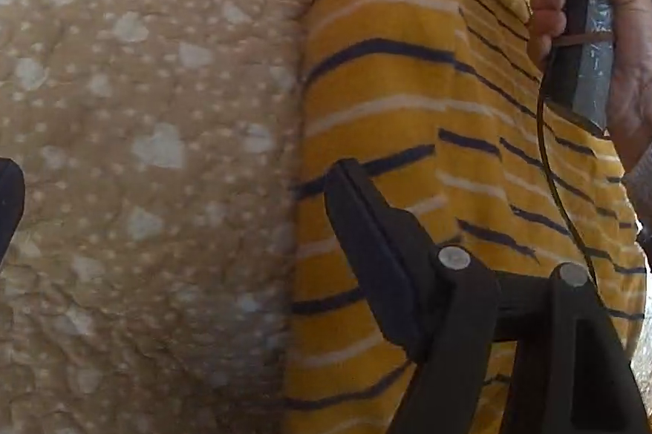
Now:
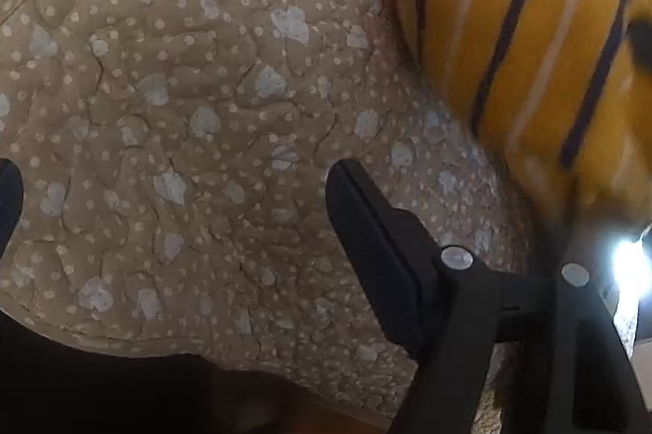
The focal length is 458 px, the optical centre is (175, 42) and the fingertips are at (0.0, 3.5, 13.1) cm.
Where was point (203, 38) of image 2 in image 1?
[53, 190]
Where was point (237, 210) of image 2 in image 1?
[159, 331]
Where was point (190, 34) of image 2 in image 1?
[38, 189]
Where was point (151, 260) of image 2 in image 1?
[66, 400]
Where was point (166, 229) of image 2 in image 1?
[78, 367]
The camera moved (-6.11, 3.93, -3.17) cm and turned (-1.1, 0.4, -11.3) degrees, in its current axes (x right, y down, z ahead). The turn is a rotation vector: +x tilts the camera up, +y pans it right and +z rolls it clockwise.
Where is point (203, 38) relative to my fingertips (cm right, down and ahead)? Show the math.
Same point in image 1: (53, 190)
Lens distortion: small
Corrected for the turn = (53, 190) rotated by (1.1, -0.4, 11.3) degrees = (25, 154)
Parallax in x = 25 - 203 = -178 px
Pixels from centre = 25 - 175 = -150 px
Depth = (focal length × move right - pixels from centre × move ahead) / parallax = (458 × (-6.11) - (-150) × (-3.17)) / (-178) = (-2798.38 - 475.5) / (-178) = -3273.88 / (-178) = 18.4 cm
Right of the camera = (x - centre x) × depth / focal length = (203 - 175) × 18.4 / 458 = 1.1 cm
Down from the camera = (y - centre y) × depth / focal length = (38 - 42) × 18.4 / 458 = -0.2 cm
From the fingertips = (right, down, depth) - fingertips = (1.1, -0.2, 18.4) - (0.0, 3.5, 13.1) = (1.1, -3.7, 5.3) cm
If I closed now, would that point be between the fingertips? no
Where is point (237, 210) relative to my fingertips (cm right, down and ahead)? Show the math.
Same point in image 1: (159, 331)
Lens distortion: too large to triangulate
Depth ≈ 20.0 cm
Right of the camera ≈ 2.8 cm
Down from the camera ≈ 7.8 cm
From the fingertips = (right, down, depth) - fingertips = (2.8, 7.8, 20.0) - (0.0, 3.5, 13.1) = (2.8, 4.3, 6.9) cm
If I closed now, would that point be between the fingertips? no
